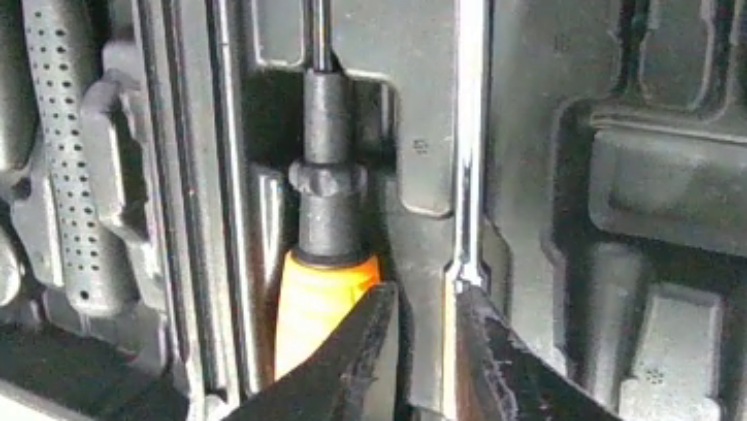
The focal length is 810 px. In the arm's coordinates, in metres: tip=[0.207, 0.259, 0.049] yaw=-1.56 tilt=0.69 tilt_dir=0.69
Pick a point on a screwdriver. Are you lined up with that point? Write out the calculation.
Screwdriver: at (331, 269)
Going straight down, the gripper lands at: (456, 274)
Offset right in the picture ≈ -0.028 m
Offset up in the picture ≈ -0.003 m
Picture right, in the arm's axes = (cos(yaw), sin(yaw)) = (cos(-1.56), sin(-1.56)) = (0.011, -1.000)
Picture up, in the arm's axes = (-sin(yaw), cos(yaw)) = (1.000, 0.011)
Move = offset right × picture right + offset up × picture up = -0.028 × (0.011, -1.000) + (-0.003) × (1.000, 0.011) = (-0.003, 0.028) m
New position = tip + move = (0.207, 0.259) + (-0.003, 0.028) = (0.204, 0.287) m
Distance to move = √((-0.003)² + 0.028²) = 0.028 m
Lined up (within 0.02 m)? 0.028 ≥ 0.02, so no
